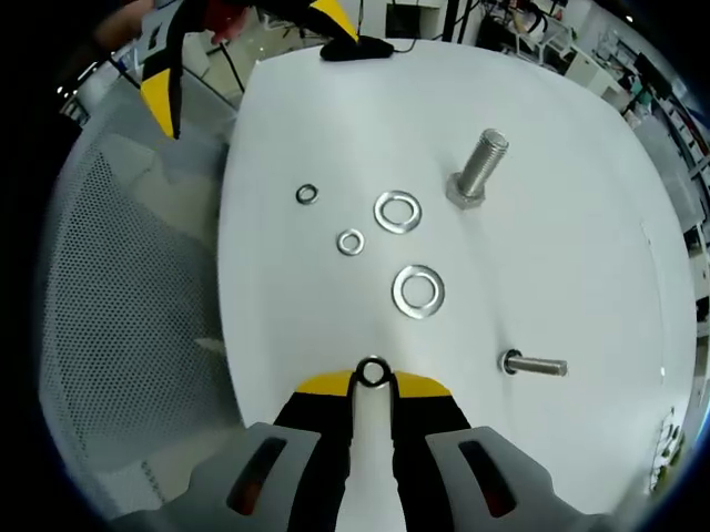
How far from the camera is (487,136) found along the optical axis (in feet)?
0.364

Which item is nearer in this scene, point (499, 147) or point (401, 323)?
point (499, 147)

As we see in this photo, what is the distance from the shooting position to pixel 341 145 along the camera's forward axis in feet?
0.631

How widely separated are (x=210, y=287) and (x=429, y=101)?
297 millimetres

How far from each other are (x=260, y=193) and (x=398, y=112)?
0.162 meters

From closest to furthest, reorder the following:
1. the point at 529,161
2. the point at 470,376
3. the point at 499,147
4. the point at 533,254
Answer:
the point at 499,147 → the point at 470,376 → the point at 533,254 → the point at 529,161

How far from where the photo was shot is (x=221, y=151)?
0.210 meters

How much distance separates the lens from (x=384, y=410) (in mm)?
137

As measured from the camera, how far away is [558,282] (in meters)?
0.153

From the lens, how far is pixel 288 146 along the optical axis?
0.642ft

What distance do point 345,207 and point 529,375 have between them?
196 mm

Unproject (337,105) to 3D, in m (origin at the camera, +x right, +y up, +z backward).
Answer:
(-0.028, 0.180, -0.210)

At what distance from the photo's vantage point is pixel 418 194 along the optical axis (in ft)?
0.576

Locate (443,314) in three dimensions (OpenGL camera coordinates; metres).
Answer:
(0.054, -0.029, -0.152)

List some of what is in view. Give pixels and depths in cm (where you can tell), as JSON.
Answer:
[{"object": "grey mesh chair", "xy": [134, 321]}, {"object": "small washer", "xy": [374, 371]}, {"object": "small bolt", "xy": [533, 364], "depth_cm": 10.5}]

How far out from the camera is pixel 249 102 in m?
0.227

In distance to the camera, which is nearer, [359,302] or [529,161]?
[359,302]

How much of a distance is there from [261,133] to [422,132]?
0.550 feet
